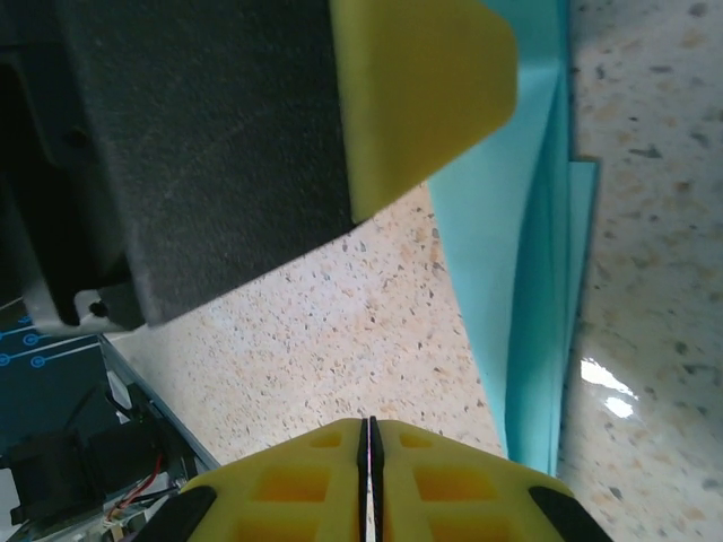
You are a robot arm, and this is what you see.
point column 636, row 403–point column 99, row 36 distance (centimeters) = 11.3
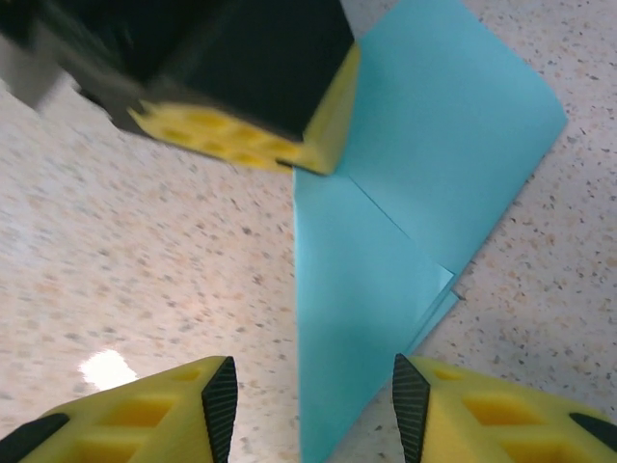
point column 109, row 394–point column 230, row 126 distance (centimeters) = 6.3
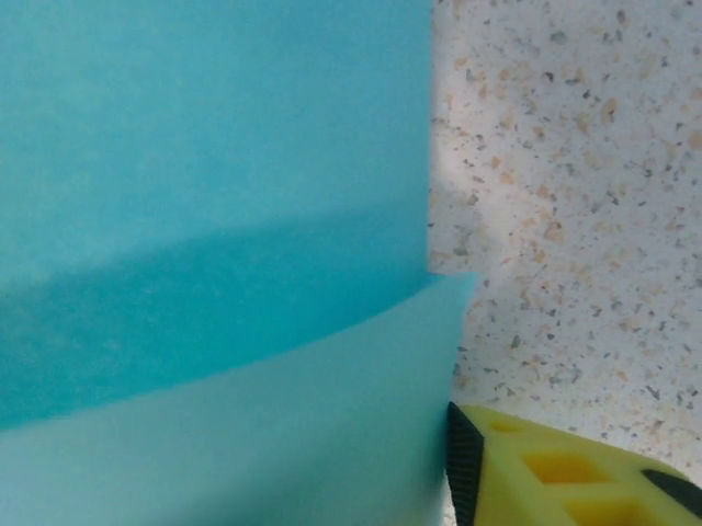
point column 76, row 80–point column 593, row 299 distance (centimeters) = 11.7
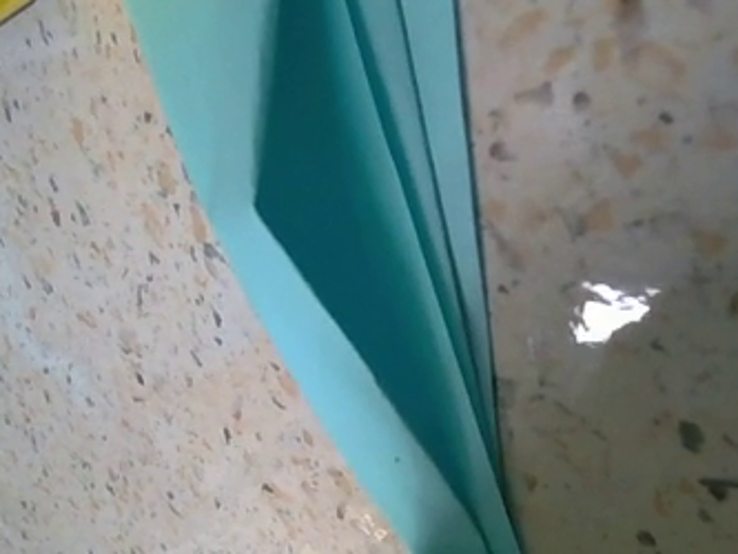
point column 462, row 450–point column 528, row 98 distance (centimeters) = 3.4
